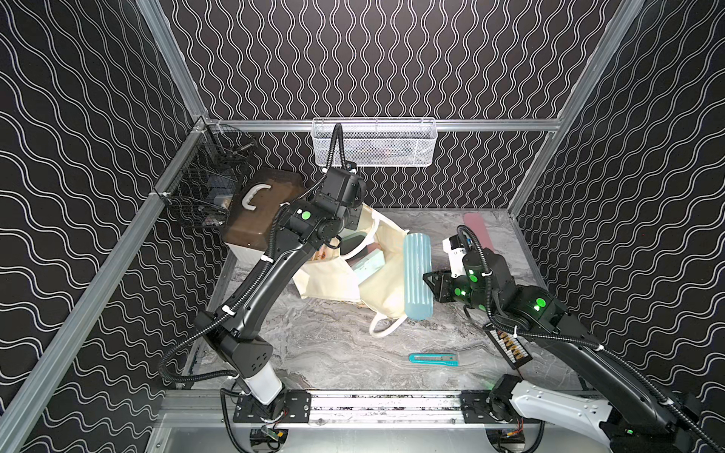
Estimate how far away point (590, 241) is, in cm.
82.7
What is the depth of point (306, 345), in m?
0.871
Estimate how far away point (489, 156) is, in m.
1.072
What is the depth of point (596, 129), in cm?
82.5
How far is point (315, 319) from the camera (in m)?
0.920
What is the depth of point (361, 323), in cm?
91.0
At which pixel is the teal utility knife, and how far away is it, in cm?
(446, 359), 83.4 cm
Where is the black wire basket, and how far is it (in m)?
(219, 154), 1.004 m
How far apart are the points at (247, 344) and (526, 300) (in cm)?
45.4
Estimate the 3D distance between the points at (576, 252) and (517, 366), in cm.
39.9
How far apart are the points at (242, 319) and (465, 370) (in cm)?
67.8
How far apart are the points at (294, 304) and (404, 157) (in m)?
0.612
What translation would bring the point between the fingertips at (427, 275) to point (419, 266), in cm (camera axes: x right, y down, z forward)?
-1.8, -2.2, 1.1
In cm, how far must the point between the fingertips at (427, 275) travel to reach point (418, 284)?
3.3
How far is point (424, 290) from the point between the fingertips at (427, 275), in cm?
3.8
